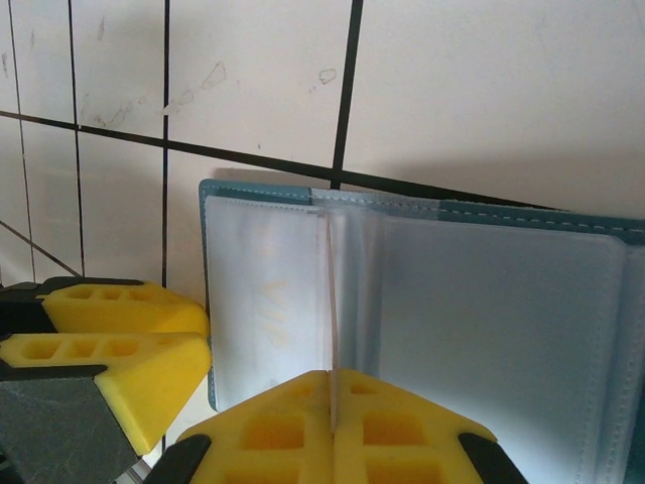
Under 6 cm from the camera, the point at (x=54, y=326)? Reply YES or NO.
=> NO
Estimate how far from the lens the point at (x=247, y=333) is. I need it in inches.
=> 6.1 in
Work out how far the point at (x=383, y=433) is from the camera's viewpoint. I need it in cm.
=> 7.2 cm
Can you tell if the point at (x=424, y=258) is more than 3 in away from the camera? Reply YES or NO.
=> YES
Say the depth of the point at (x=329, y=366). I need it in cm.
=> 13.3 cm
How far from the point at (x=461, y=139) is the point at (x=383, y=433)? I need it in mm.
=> 73 mm
